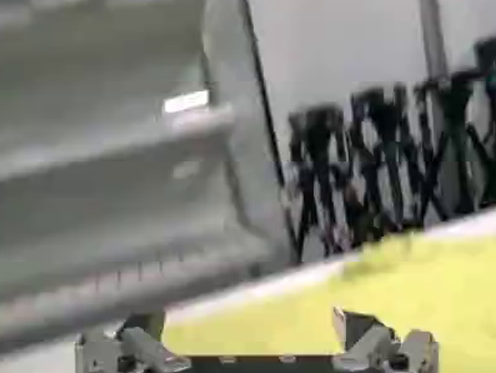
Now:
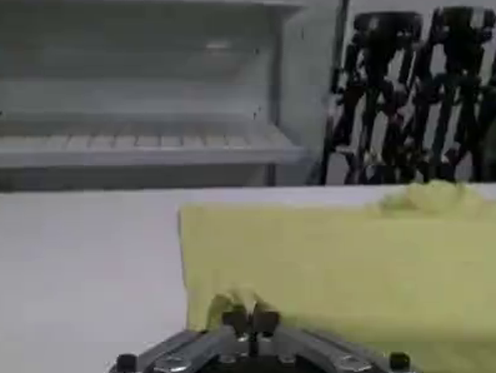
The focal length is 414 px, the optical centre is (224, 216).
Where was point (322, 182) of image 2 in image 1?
[300, 267]
